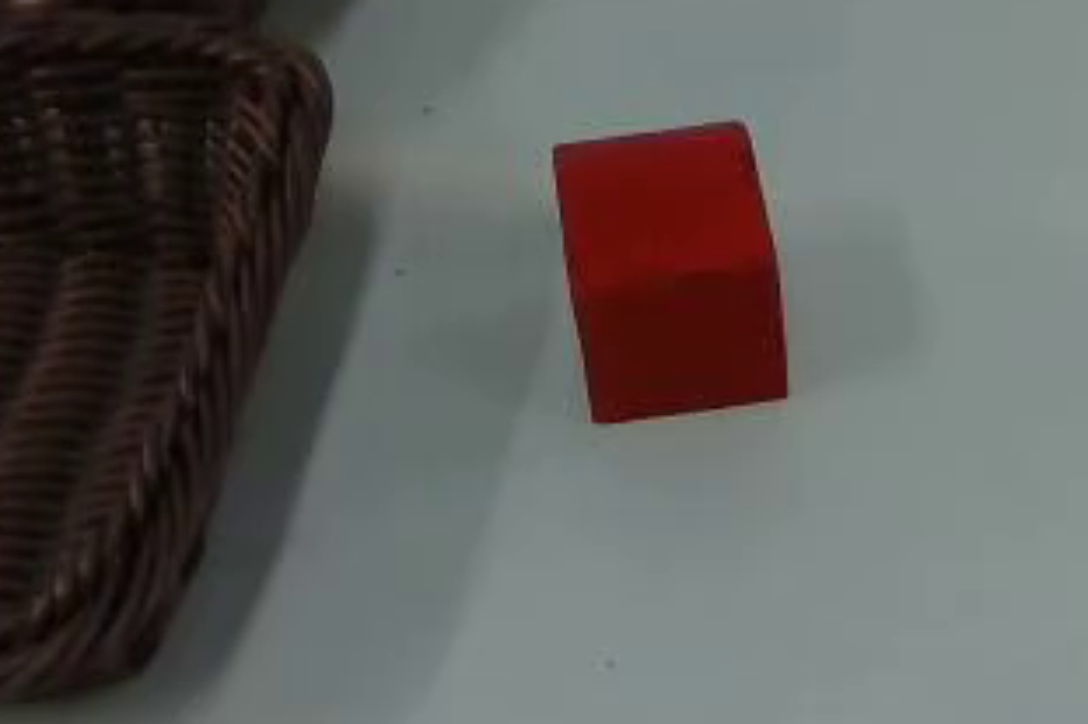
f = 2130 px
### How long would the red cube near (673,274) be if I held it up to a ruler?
around 67mm

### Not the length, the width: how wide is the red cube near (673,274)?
roughly 48mm

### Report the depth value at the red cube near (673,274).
Depth: 477mm.

